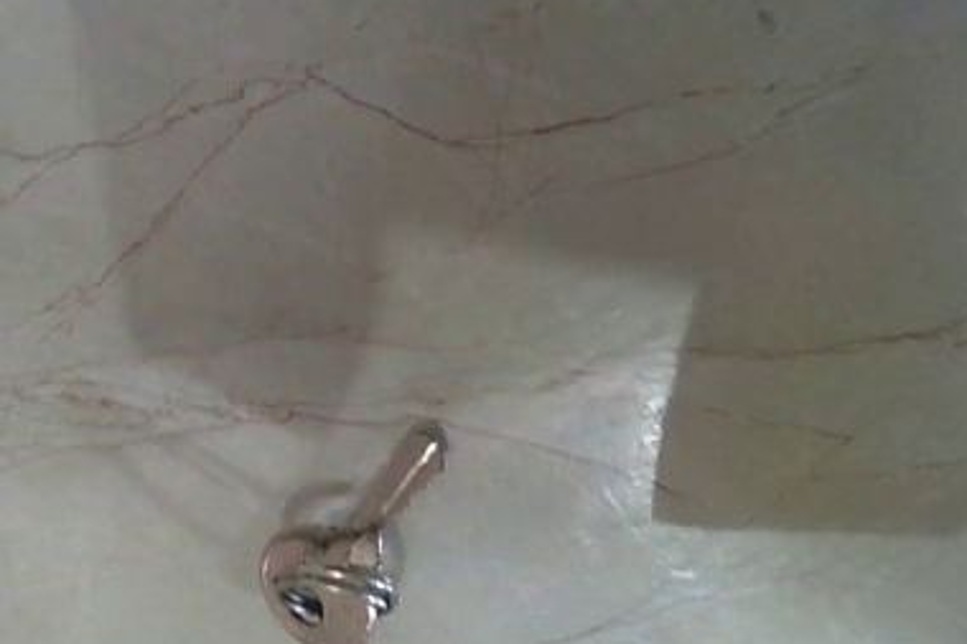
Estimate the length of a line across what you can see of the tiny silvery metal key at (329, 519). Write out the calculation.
True size ≈ 1.4 cm
Edges: (289, 506), (400, 544)
Size in the image = √((400 - 289)² + (544 - 506)²) = 117 px
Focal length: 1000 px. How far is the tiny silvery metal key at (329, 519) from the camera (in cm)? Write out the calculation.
Depth = focal length × true size / size in the image = 1000 × 1.4 / 117 = 12.0 cm
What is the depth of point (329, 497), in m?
0.12
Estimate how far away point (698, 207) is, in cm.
9.0
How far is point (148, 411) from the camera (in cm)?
11.5
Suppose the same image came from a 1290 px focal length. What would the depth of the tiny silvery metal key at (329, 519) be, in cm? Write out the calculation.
Depth = focal length × true size / size in the image = 1290 × 1.4 / 117 = 15.4 cm
